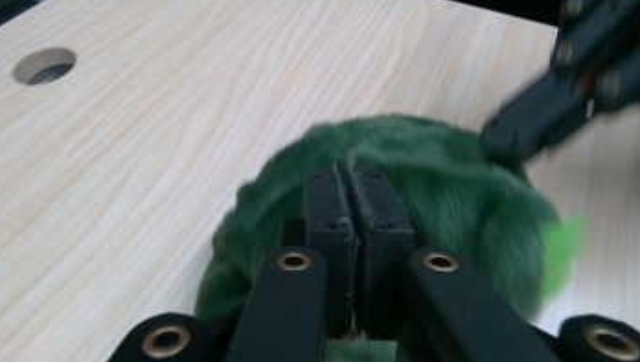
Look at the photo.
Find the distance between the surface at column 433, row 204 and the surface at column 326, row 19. 28.9 centimeters
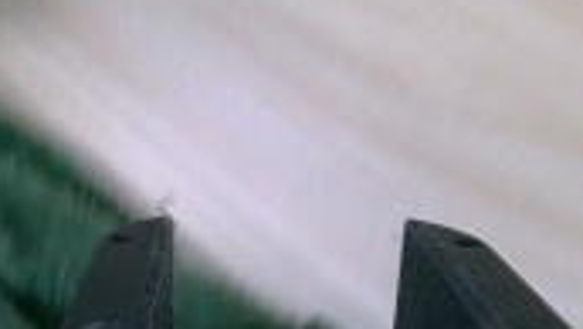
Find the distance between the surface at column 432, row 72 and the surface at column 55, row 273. 11.0 centimeters
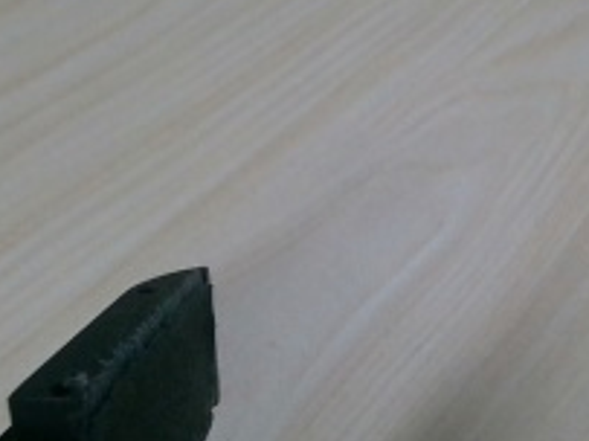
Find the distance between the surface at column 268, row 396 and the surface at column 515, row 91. 12.9 centimeters
